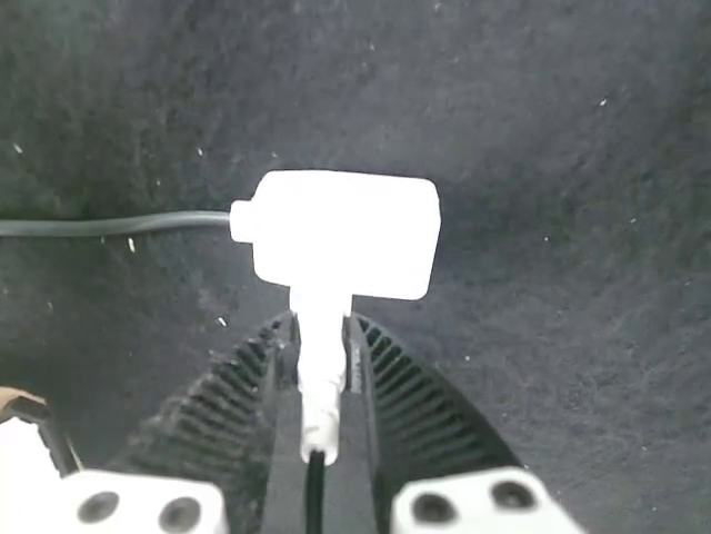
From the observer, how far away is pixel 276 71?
0.13 metres

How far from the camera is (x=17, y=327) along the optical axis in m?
0.18

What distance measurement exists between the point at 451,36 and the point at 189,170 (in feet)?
0.26

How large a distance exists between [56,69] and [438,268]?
0.384 ft

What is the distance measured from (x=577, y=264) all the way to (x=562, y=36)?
2.62 inches

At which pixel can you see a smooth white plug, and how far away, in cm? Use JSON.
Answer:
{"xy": [320, 389], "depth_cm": 11.8}

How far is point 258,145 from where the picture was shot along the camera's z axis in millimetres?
137

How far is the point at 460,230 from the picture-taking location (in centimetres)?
14.9

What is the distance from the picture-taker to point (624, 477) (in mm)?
210

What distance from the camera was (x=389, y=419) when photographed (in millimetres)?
94

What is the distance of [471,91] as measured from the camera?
0.415 ft

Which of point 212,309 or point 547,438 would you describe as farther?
point 547,438

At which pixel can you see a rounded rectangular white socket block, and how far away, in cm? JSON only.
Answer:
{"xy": [346, 234], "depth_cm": 12.5}

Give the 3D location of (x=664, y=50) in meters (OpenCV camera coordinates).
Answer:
(0.074, -0.049, 0.119)

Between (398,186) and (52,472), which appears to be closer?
(398,186)

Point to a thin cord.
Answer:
(112, 226)

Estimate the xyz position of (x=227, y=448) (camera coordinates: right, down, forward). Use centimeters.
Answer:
(-2.1, 3.2, 8.6)

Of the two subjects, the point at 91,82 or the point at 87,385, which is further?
the point at 87,385

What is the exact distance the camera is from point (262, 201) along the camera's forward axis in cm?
12.8

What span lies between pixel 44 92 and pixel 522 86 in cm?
12.2
